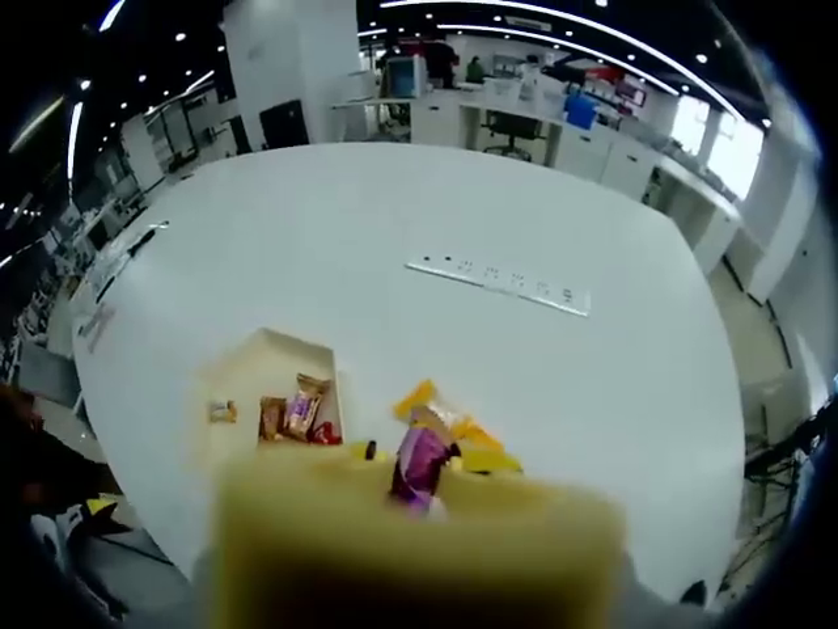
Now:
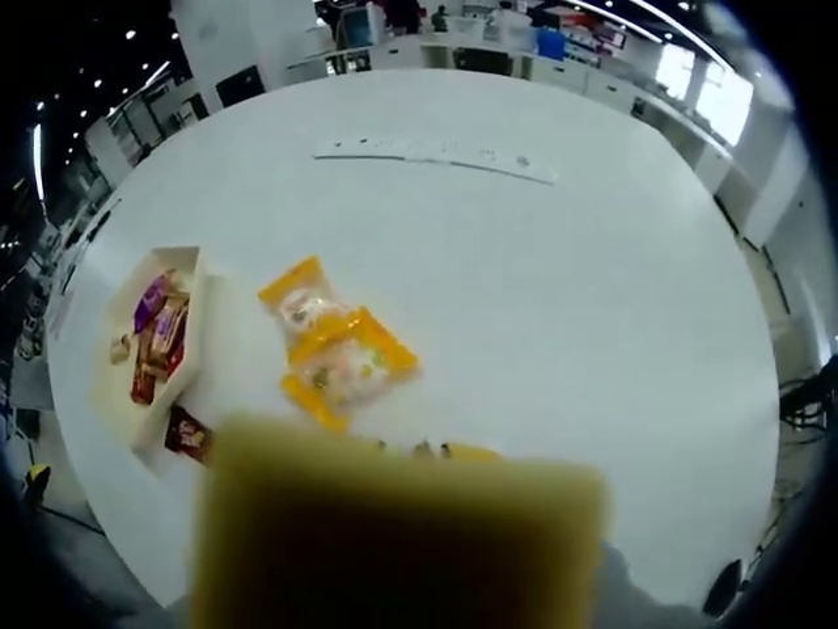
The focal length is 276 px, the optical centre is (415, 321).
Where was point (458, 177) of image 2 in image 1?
[523, 311]
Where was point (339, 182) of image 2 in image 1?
[435, 303]
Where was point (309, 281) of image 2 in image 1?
[430, 396]
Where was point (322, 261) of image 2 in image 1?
[435, 382]
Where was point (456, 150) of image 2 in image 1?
[519, 279]
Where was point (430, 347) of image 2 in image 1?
[509, 443]
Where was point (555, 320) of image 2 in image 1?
[577, 425]
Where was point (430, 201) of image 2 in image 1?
[505, 334]
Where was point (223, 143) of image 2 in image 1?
[291, 204]
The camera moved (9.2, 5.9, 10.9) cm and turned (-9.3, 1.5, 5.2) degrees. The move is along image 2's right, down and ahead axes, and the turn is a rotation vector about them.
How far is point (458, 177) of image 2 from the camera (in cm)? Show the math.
In image 1: (523, 311)
Lens distortion: too large to triangulate
Estimated depth ≈ 24.6 cm
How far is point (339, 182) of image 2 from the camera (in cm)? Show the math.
In image 1: (435, 303)
Lens distortion: too large to triangulate
Estimated depth ≈ 25.5 cm
